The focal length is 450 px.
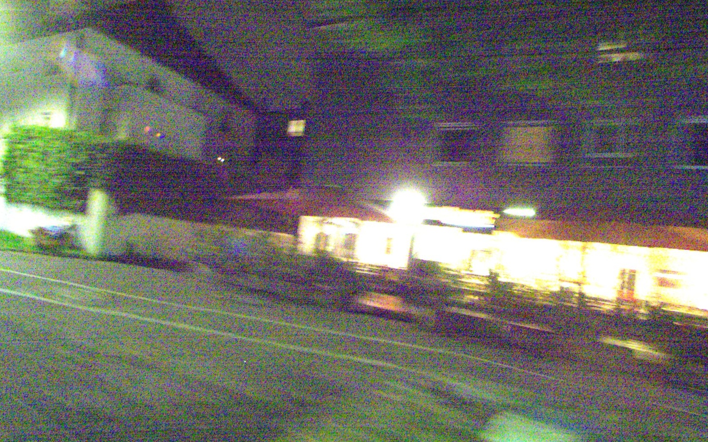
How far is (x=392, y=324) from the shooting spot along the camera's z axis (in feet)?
30.5

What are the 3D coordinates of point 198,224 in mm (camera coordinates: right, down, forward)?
(-5656, 115, 15952)

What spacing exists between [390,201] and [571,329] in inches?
321

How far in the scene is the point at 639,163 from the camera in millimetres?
2957

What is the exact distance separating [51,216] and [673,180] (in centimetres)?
1778

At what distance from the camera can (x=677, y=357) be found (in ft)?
25.6

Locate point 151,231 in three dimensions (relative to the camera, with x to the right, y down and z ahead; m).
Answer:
(-6.67, 0.33, 14.32)

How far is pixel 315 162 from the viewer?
56.2 ft

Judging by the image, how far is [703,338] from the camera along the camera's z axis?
7.35 meters

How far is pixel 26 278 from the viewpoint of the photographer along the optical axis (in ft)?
25.7

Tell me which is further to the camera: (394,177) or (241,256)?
(394,177)

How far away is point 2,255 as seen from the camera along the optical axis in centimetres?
1039

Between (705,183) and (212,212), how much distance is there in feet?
48.9

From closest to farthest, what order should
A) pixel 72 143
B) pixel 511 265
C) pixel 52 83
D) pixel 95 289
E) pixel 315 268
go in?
pixel 95 289 < pixel 315 268 < pixel 72 143 < pixel 52 83 < pixel 511 265

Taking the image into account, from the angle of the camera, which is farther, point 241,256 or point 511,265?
point 511,265

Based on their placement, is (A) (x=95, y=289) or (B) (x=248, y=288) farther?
(B) (x=248, y=288)

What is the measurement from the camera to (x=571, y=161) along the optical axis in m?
13.2

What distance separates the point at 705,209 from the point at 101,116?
19.7 m

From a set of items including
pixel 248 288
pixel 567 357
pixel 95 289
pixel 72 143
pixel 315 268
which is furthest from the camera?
pixel 72 143

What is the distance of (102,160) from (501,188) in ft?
39.5

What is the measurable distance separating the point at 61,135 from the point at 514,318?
45.5 feet

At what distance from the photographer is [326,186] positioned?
14.1m

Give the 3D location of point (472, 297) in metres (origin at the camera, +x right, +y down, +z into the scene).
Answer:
(2.58, 1.60, 9.91)
